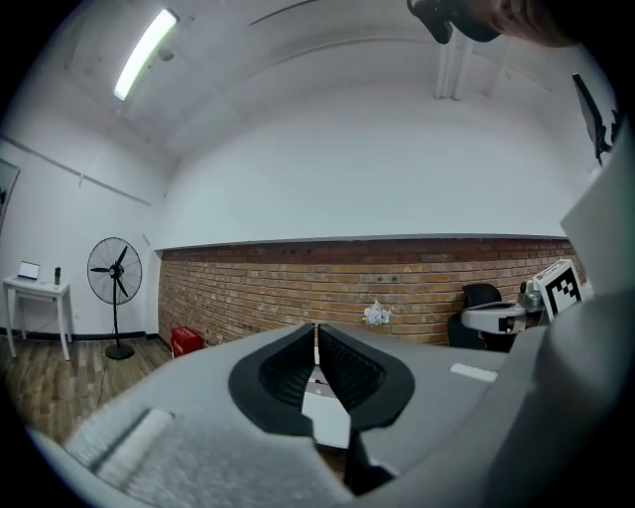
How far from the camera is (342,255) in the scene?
0.931m

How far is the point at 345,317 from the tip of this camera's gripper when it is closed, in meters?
0.833

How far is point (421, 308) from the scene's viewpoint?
728mm

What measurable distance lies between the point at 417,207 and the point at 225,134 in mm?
2346

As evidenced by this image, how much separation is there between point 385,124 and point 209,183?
5.739 ft

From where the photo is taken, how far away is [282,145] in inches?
43.27

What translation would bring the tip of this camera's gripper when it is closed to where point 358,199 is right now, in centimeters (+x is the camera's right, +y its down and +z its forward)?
(23.5, -34.8, 70.5)

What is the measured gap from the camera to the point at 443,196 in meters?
0.668

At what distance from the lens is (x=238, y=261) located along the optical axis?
118.2 centimetres

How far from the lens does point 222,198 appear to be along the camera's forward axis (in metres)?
1.197

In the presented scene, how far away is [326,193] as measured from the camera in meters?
0.882

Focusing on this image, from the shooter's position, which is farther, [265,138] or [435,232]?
[265,138]

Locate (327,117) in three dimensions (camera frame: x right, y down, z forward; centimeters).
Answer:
(9.9, -114.2, 102.3)

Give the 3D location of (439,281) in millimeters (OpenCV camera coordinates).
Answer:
(717, 176, 722)

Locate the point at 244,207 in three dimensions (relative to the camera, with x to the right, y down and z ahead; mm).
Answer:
(-557, -338, 1076)

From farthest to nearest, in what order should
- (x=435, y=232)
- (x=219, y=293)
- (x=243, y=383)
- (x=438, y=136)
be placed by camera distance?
1. (x=219, y=293)
2. (x=438, y=136)
3. (x=435, y=232)
4. (x=243, y=383)

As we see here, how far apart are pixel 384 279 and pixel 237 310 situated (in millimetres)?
1118

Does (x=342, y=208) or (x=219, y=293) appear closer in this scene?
(x=342, y=208)

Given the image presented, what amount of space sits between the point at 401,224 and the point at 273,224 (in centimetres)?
77.0

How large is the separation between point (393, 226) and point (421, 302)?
46.7 cm

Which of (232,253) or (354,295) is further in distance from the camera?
(232,253)

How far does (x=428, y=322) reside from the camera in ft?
2.284

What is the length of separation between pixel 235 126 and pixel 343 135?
1582 mm

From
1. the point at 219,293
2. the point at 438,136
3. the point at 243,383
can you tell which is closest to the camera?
the point at 243,383

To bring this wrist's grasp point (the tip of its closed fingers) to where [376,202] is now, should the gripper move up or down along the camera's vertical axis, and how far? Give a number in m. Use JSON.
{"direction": "up", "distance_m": 0.324}

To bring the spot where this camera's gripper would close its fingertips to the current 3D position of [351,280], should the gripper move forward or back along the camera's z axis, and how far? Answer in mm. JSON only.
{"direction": "forward", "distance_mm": 774}

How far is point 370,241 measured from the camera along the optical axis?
2.932 feet
